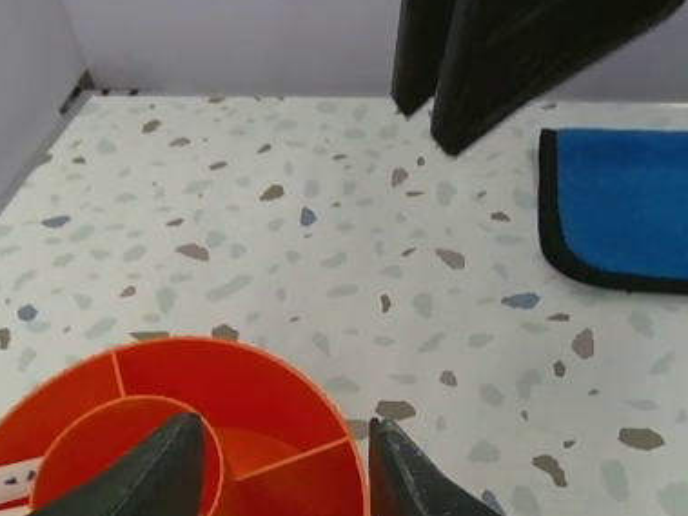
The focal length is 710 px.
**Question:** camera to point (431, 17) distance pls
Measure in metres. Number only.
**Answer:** 0.259

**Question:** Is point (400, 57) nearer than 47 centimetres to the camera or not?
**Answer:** yep

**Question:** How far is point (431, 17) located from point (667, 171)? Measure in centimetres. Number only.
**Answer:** 27.4

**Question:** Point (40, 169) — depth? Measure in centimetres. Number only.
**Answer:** 55.7

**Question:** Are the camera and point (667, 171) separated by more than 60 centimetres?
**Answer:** nope

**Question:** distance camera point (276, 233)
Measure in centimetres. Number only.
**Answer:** 47.3

